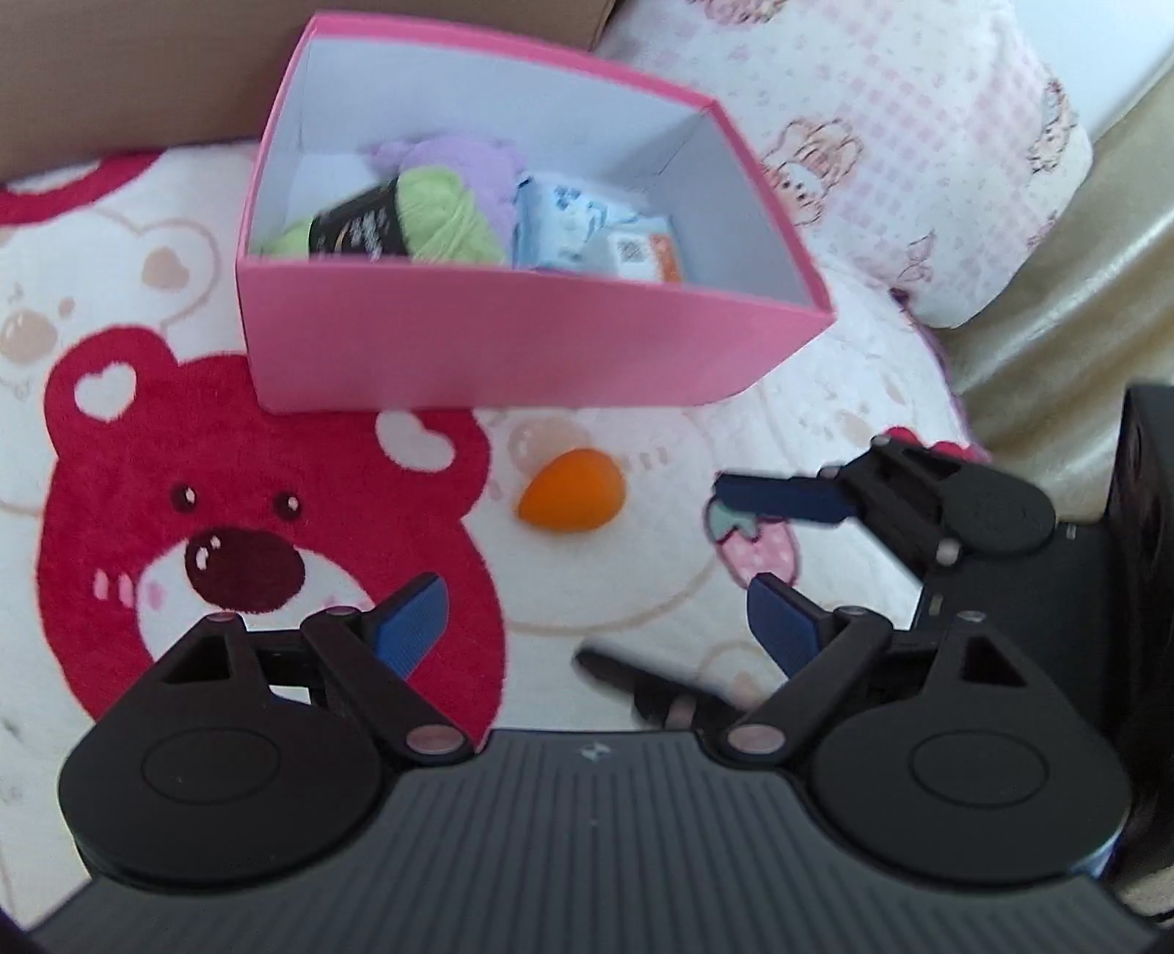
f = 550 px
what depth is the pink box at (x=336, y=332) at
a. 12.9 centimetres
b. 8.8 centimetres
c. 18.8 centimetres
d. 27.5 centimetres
c.
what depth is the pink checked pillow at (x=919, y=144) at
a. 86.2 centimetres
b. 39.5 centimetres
b.
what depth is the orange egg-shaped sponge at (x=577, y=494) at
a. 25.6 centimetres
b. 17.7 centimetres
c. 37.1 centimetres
a.
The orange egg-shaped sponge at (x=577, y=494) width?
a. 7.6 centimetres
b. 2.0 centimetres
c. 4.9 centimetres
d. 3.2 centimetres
c.
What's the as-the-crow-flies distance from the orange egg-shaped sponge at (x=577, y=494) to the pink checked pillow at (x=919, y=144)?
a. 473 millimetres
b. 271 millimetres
a.
